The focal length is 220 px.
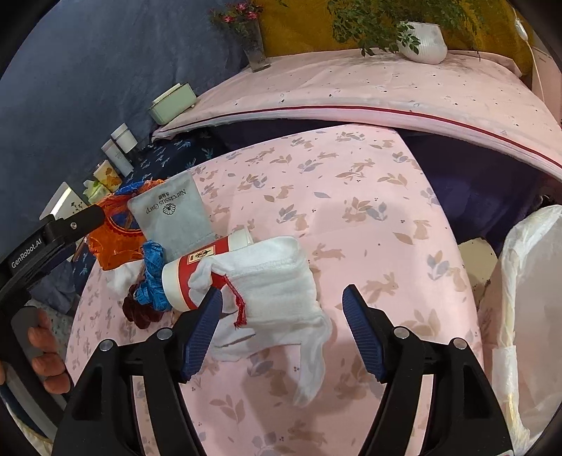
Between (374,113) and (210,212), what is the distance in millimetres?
288

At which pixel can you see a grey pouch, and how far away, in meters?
(172, 218), 0.208 meters

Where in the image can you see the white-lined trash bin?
[527, 315]

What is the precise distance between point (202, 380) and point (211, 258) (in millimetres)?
116

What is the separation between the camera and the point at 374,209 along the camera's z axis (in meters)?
0.20

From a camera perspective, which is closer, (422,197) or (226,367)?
(226,367)

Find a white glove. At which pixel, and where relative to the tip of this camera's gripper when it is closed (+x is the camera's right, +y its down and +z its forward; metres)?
(274,280), offset (-0.007, -0.006, 0.017)

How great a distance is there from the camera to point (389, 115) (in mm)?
263

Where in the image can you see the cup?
(184, 279)

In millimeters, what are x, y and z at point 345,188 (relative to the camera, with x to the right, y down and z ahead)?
(70, -52, 232)

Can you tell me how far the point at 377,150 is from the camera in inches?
9.99

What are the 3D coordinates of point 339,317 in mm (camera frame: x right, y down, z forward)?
(44, 63, 155)

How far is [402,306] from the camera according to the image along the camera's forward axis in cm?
14.0

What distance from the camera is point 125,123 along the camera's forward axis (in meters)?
0.67

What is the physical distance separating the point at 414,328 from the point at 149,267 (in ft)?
0.78

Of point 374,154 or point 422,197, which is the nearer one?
point 422,197

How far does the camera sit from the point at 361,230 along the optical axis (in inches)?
7.60

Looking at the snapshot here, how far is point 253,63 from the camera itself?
2.619ft

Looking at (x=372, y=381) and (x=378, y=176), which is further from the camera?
(x=378, y=176)

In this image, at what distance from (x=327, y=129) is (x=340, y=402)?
1.191ft

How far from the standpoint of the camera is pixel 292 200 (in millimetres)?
250
